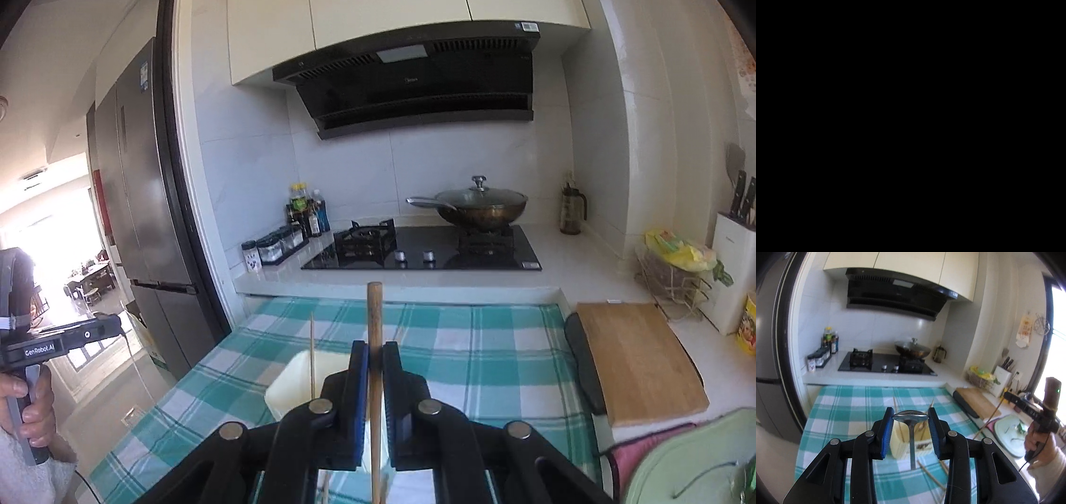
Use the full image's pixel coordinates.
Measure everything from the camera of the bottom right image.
Q1. the depth at the checked desk at (849, 407), in centimeters?
A1. 52.4 cm from the camera.

Q2. distance from camera to the surface at (845, 314), in centimeters?
A2. That's 88.7 cm.

Q3. what is distance of the surface at (1005, 400) to the camera
Give it in centimeters.
A3. I'd estimate 78.2 cm.

Q4. I'm trying to tell which is farther from the camera, the spoon at (911, 416) or the surface at (888, 459).
A4. The farther one is the surface at (888, 459).

Q5. Not the pixel distance, the real one: how far is the surface at (834, 381) from the checked desk at (849, 407), in centimeters?
A5. About 22.3 cm, straight-line.

